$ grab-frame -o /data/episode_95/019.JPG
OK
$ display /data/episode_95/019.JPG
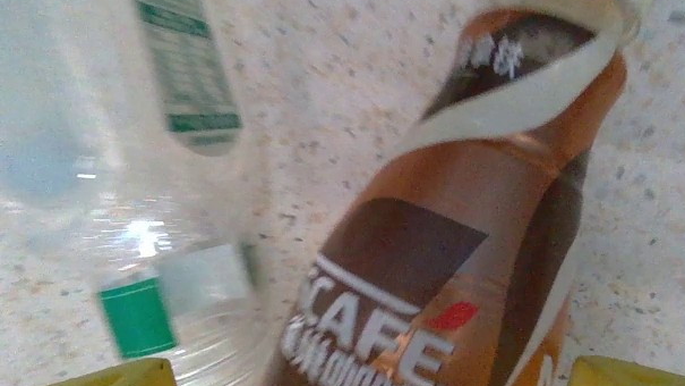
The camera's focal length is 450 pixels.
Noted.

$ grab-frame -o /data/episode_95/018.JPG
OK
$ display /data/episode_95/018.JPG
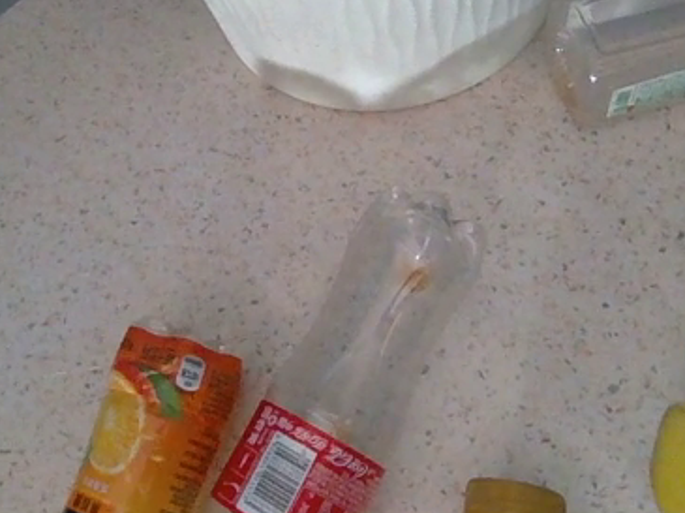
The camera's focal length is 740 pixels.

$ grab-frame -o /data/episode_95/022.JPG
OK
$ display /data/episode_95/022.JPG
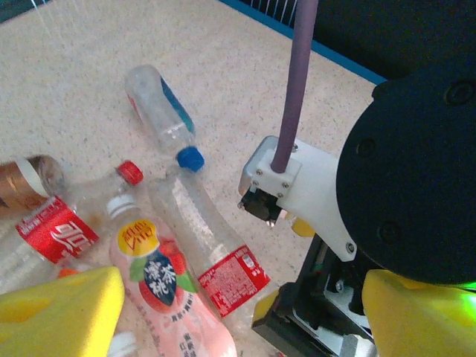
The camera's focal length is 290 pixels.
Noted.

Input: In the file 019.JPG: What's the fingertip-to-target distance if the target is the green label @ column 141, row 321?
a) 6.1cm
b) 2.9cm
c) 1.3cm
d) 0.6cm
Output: a
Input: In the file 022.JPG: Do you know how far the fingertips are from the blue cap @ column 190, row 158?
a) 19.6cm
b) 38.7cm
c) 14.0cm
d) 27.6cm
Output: d
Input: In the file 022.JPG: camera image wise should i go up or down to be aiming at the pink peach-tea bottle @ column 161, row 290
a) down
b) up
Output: a
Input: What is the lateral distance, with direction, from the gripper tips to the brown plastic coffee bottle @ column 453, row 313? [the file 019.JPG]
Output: 1.4cm right
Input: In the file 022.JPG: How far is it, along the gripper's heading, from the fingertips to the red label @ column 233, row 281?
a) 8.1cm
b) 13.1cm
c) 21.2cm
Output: b
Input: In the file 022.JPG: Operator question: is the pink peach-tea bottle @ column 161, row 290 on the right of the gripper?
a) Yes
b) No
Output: b
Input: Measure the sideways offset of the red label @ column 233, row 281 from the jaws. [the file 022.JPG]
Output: 0.8cm left
